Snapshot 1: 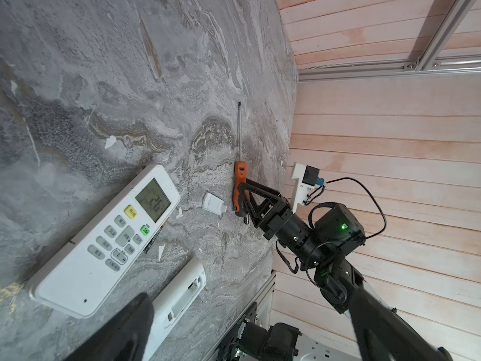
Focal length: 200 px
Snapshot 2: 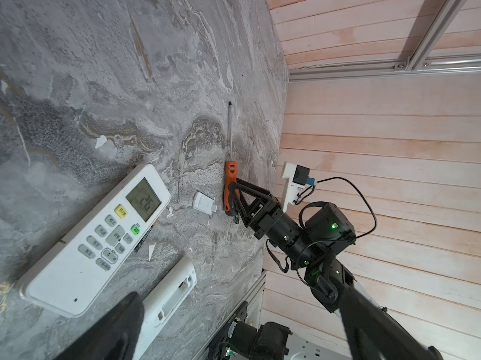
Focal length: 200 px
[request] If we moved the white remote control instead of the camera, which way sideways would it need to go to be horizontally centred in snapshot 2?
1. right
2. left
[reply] 1
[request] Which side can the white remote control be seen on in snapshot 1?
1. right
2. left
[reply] 2
